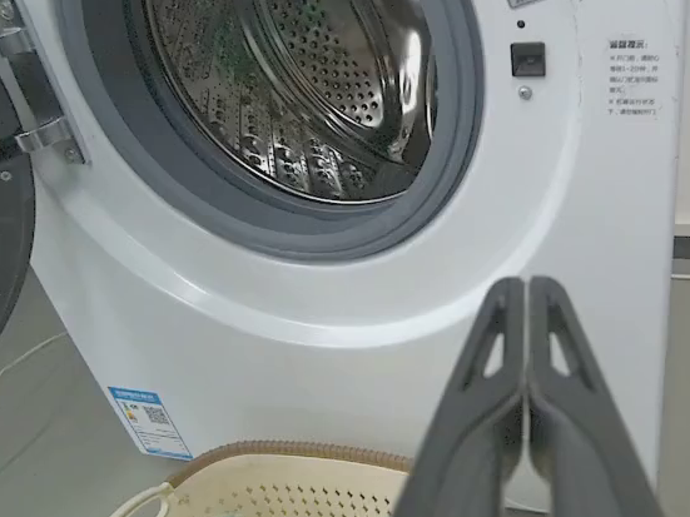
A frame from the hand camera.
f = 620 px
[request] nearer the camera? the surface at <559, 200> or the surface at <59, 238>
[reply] The surface at <559, 200> is nearer.
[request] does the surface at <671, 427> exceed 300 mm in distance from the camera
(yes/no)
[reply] yes
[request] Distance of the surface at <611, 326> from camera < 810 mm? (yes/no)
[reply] yes
